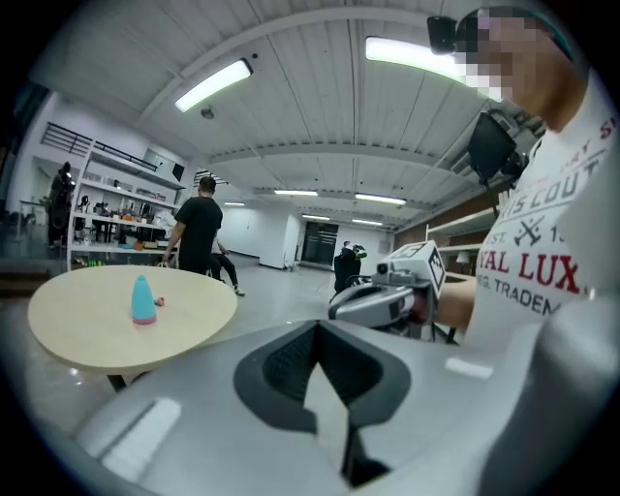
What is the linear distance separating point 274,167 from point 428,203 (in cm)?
443.5

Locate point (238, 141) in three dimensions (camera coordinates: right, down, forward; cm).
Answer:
(-146.7, -208.9, 230.2)

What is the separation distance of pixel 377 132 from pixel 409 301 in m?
2.525

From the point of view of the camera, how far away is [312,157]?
2697 millimetres

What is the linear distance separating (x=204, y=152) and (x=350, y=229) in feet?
16.341

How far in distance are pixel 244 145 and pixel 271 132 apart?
788 millimetres

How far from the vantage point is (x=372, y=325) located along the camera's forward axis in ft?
0.464

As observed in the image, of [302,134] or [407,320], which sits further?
[302,134]

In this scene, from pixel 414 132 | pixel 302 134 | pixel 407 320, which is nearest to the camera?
pixel 407 320

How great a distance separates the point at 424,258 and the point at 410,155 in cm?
275.4

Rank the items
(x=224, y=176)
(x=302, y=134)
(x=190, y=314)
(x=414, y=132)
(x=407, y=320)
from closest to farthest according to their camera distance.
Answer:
(x=407, y=320) < (x=190, y=314) < (x=414, y=132) < (x=302, y=134) < (x=224, y=176)

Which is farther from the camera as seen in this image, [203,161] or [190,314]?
[203,161]

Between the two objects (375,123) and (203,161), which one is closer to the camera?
(375,123)

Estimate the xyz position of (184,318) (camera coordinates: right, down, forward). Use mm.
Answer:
(-468, 253, 397)

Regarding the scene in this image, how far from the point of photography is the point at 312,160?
2.801 metres

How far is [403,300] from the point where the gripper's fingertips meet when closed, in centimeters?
10.9

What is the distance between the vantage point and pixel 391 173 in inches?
107.31

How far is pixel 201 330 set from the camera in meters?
0.368

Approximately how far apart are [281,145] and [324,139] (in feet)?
2.755

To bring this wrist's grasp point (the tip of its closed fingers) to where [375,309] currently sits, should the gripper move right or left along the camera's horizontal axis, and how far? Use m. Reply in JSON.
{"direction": "right", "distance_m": 0.058}

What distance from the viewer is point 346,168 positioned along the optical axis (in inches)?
114.24

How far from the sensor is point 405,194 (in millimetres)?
3441

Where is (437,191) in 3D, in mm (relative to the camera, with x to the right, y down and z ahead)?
(3005, -1396, 2803)

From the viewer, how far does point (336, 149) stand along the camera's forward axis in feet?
7.170

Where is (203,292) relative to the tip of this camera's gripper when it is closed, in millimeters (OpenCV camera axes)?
(-590, 178, 542)

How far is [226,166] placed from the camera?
3.235 m

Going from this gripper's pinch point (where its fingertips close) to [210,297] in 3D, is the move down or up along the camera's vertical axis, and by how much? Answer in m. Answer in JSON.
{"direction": "down", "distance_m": 0.190}
